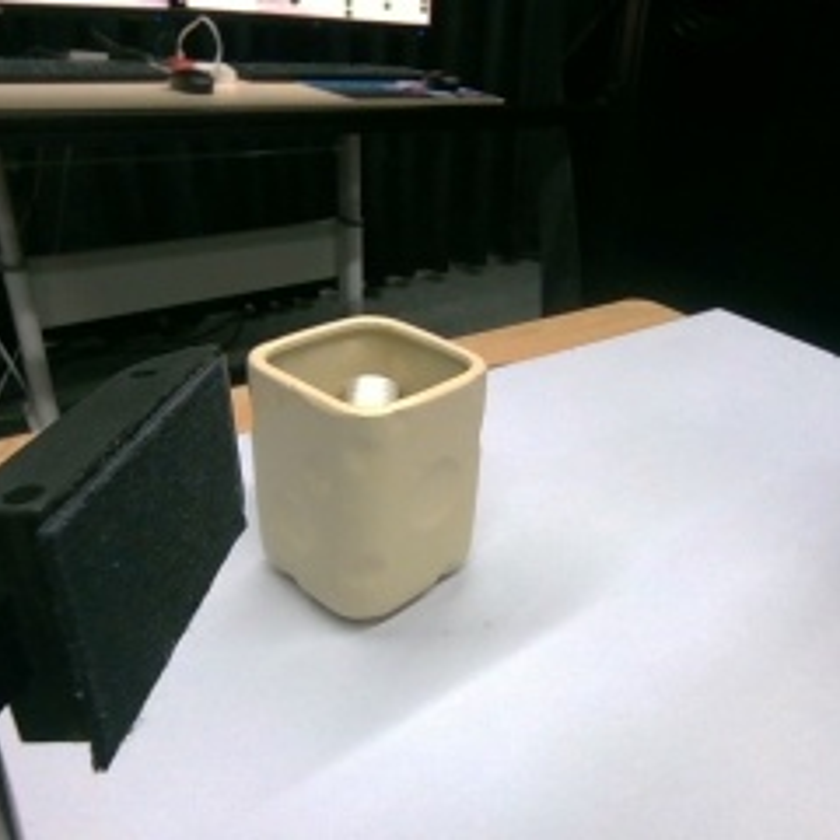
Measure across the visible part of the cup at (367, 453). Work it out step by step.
Actual size: about 13.7 cm
Edges: (367, 316), (367, 617)
Size in the image = 617 - 316 = 301 px
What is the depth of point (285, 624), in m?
0.331
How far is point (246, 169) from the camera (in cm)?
210.4
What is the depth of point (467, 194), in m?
2.683
